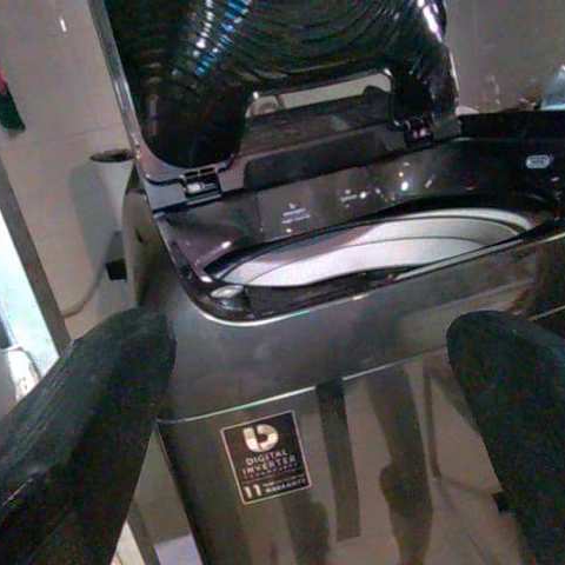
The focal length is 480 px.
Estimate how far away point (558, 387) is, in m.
0.071
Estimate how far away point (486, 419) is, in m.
0.090
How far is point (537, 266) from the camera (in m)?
0.334
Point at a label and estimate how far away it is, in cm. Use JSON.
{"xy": [268, 453], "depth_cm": 33.3}
